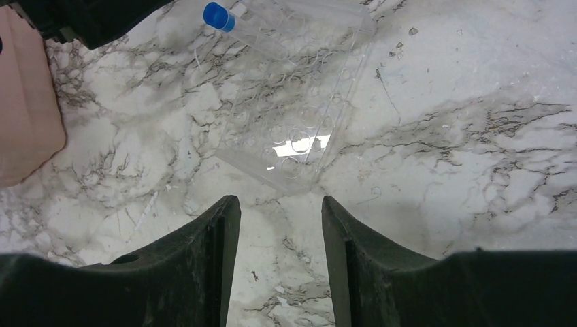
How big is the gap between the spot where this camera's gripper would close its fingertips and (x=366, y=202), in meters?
0.092

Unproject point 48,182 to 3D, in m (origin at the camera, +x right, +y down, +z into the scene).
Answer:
(-0.351, 0.026, 0.424)

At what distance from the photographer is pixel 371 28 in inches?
8.46

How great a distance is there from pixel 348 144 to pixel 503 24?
120mm

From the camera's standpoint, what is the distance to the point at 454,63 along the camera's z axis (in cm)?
19.1

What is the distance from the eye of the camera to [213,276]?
0.326ft

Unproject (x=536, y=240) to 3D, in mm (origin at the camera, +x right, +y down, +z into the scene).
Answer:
(145, 44, 172)

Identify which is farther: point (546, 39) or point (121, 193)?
point (121, 193)

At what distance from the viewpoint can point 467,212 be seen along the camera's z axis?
18.8cm

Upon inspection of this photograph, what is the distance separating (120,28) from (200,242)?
0.184 meters

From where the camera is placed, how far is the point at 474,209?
18.6cm

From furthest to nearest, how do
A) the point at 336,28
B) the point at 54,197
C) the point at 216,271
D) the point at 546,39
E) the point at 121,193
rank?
1. the point at 54,197
2. the point at 121,193
3. the point at 336,28
4. the point at 546,39
5. the point at 216,271

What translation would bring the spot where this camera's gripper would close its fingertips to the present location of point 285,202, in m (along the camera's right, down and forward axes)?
(0.001, 0.012, 0.099)

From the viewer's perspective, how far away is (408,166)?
0.204m

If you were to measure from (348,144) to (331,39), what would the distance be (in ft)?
0.273

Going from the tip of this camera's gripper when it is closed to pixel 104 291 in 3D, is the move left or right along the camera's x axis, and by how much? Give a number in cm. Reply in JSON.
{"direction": "left", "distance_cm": 2.5}

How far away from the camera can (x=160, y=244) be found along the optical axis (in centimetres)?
8.6

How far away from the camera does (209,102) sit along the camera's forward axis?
284 mm

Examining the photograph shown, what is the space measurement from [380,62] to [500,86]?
7.6 centimetres

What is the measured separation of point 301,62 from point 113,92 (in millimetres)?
248

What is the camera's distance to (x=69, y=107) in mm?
397

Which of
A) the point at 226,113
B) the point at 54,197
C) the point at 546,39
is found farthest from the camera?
the point at 54,197

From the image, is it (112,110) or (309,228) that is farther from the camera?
(112,110)

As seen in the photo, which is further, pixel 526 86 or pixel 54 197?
pixel 54 197

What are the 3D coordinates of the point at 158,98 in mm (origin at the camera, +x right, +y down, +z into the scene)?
(-143, -72, 317)

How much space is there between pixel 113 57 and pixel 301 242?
313 millimetres

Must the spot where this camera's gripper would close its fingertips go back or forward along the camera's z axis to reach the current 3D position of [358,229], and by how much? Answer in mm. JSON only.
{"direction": "back", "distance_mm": 52}
